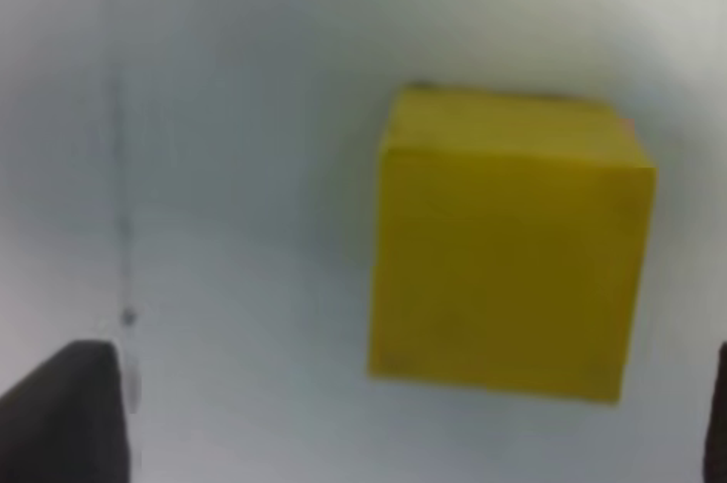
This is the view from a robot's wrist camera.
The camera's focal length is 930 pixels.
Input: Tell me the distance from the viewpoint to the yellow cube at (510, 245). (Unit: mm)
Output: 152 mm
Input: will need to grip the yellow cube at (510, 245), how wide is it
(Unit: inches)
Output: 1.7 in
